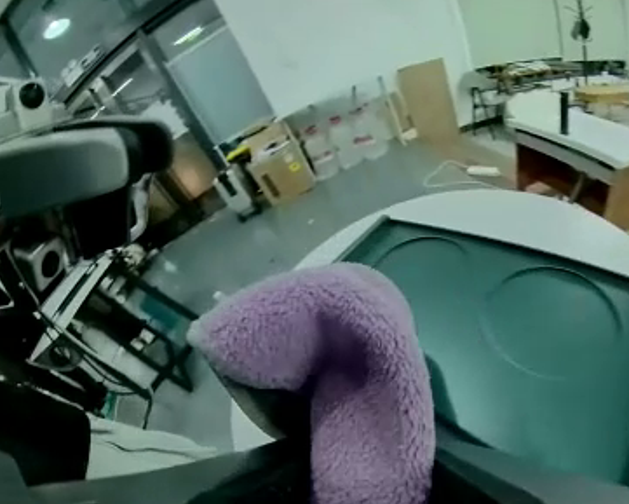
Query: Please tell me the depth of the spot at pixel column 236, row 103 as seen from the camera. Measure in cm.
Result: Depth: 312.4 centimetres.
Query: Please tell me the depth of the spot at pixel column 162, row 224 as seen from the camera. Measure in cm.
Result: Depth: 387.9 centimetres.
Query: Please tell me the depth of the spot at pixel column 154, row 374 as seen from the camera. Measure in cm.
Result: Depth: 165.3 centimetres.
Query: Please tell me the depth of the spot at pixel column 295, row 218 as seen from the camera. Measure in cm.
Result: Depth: 237.1 centimetres.
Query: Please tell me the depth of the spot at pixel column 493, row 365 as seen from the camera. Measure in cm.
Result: Depth: 11.4 centimetres.
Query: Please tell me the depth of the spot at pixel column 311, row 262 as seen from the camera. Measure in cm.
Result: Depth: 42.3 centimetres.
